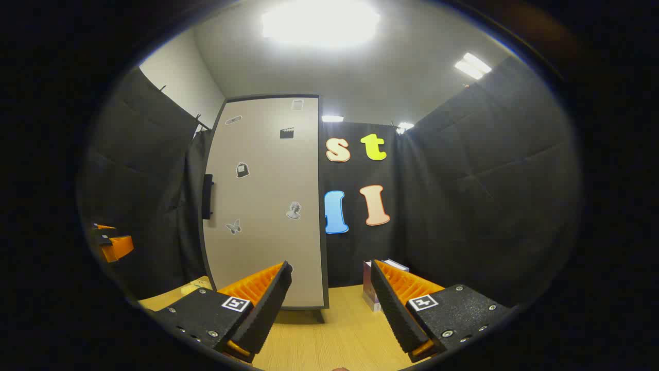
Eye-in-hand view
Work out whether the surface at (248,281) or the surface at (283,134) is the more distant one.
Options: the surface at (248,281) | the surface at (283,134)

the surface at (283,134)

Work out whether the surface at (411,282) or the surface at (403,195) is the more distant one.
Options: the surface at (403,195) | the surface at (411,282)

the surface at (403,195)

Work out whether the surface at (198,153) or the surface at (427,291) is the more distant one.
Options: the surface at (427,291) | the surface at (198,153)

the surface at (198,153)

